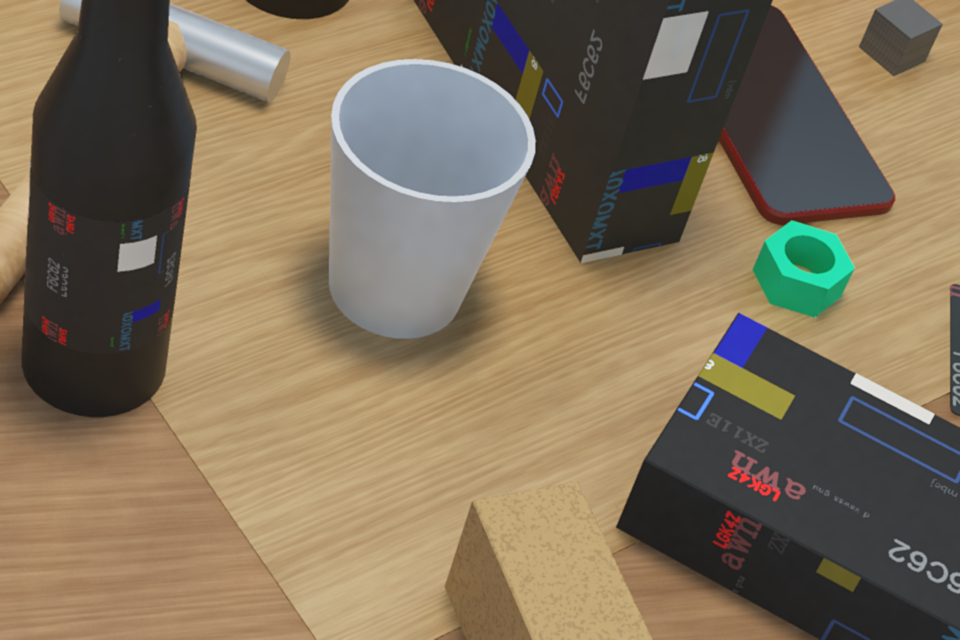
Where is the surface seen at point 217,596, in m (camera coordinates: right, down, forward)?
(-0.102, 0.107, 0.780)

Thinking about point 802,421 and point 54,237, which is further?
point 802,421

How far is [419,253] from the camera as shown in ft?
2.741

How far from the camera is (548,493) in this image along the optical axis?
2.523 feet

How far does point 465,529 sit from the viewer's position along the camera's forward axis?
2.530 feet

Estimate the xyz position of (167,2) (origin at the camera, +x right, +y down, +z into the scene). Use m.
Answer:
(-0.109, -0.110, 0.699)

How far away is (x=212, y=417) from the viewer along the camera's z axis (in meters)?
0.837

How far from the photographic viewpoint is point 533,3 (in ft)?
3.052

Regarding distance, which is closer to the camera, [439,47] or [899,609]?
[899,609]

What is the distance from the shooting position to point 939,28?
108.1 centimetres

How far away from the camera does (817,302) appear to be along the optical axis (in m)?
0.940

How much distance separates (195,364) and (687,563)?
0.223 metres

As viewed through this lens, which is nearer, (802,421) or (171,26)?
(802,421)

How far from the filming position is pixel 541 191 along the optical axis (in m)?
0.961

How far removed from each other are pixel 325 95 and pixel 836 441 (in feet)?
1.030

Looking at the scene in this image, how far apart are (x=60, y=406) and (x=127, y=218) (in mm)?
116

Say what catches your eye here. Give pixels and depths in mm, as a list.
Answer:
- cup [426, 148]: 890 mm
- nut [807, 255]: 963 mm

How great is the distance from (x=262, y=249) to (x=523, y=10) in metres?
0.167
